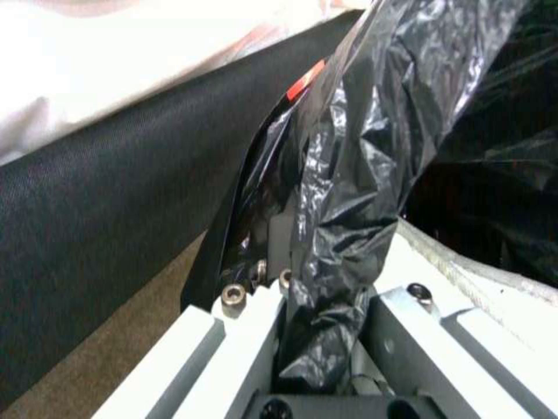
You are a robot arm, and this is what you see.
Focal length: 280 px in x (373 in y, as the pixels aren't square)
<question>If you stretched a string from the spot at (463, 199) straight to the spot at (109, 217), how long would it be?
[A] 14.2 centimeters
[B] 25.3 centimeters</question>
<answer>[B]</answer>
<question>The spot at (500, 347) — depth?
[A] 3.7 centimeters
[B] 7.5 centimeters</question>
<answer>[B]</answer>
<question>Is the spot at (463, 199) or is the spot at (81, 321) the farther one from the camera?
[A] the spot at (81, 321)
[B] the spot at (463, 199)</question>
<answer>[A]</answer>
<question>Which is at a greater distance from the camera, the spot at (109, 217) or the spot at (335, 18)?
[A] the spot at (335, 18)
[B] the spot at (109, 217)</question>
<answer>[A]</answer>
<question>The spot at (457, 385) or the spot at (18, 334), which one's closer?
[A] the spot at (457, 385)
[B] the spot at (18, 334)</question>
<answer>[A]</answer>
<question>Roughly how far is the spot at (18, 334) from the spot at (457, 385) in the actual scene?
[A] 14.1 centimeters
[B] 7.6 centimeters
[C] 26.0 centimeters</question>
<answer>[C]</answer>
